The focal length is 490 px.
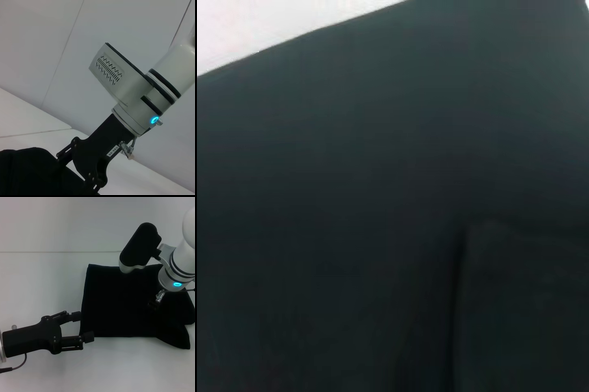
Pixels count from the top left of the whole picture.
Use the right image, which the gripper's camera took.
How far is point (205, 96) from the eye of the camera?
0.215 m

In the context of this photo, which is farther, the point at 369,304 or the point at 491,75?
the point at 491,75

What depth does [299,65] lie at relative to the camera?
0.747ft

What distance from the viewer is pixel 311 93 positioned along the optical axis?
226mm

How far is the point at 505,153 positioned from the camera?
0.790 ft

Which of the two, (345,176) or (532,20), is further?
(532,20)

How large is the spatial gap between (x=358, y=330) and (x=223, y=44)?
13.6 cm

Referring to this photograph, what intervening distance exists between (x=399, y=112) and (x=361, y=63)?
0.098 ft

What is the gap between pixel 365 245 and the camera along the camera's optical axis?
0.704 ft

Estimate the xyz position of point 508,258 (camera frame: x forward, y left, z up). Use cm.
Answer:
(22.8, -5.4, -2.9)

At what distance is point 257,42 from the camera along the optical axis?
22.6 centimetres

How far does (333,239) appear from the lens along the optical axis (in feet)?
0.696

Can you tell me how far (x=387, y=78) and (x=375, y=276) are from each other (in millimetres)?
94

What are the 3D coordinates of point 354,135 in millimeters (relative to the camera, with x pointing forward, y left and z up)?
(225, 18, 28)

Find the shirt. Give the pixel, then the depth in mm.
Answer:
(359, 204), 218 mm

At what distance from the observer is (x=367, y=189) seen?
0.724 ft

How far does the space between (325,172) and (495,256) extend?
0.087 meters
